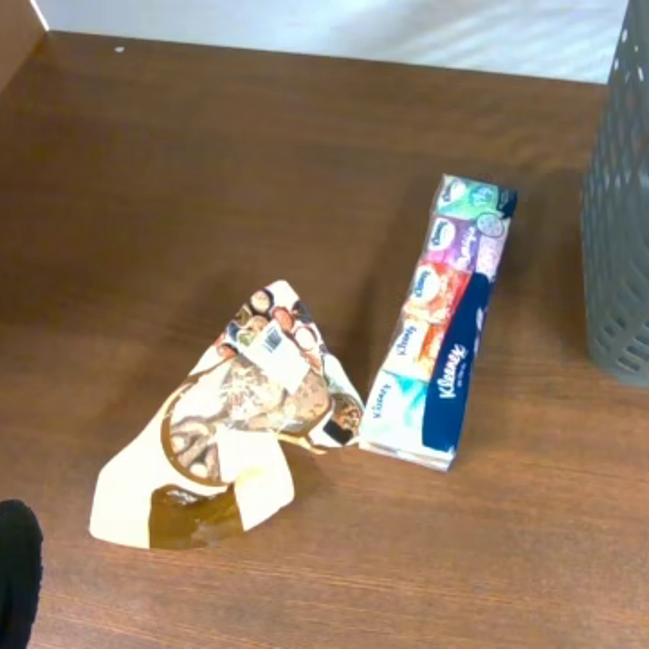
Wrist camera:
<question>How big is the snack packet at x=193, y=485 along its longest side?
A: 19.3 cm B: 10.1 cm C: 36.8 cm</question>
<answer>A</answer>
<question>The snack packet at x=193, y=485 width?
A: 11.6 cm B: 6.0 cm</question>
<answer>A</answer>
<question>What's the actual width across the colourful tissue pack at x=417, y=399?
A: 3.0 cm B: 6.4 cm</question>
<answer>B</answer>
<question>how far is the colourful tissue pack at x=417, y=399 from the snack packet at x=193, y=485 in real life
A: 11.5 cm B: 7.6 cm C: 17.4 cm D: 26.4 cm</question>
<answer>C</answer>
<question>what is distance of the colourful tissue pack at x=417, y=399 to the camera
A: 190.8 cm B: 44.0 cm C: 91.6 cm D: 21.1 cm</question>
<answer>B</answer>
